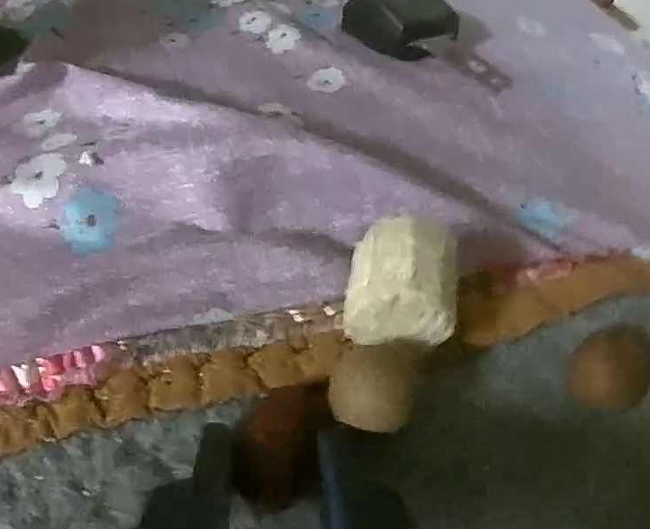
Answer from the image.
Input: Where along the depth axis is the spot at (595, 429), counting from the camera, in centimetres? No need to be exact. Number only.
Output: 14
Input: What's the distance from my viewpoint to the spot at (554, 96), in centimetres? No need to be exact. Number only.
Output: 26
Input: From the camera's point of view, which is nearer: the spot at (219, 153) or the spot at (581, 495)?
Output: spot at (581, 495)
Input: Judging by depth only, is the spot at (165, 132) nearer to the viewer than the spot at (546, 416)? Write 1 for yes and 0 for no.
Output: 0
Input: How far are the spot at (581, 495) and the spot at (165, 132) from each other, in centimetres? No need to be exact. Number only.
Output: 17
